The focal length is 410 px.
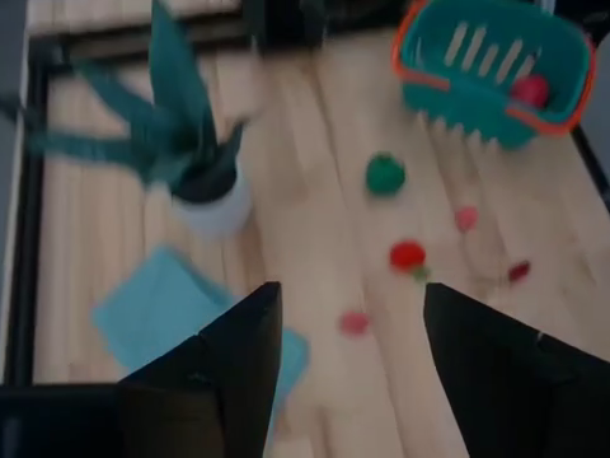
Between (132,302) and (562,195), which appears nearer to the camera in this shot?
(132,302)

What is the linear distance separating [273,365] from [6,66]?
86.55 inches

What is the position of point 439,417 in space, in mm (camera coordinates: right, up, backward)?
(145, -204, -436)

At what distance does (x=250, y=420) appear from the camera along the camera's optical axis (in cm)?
7.5

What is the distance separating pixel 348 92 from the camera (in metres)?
0.602

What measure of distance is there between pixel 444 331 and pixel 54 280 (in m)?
0.534

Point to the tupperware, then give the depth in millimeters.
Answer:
[492, 64], 589 millimeters

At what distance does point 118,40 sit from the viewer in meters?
0.634

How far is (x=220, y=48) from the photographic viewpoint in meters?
0.637

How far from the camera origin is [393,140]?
0.568 meters

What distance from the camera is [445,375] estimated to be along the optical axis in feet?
0.302

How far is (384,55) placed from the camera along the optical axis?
2.058 ft

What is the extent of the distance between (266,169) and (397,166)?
0.172 meters

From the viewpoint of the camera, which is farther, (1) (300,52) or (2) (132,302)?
(1) (300,52)

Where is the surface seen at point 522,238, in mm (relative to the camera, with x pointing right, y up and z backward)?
(276, -12, -510)

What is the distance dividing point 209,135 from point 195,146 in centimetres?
2.1

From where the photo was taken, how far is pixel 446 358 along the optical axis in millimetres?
91

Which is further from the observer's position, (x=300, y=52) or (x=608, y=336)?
(x=300, y=52)
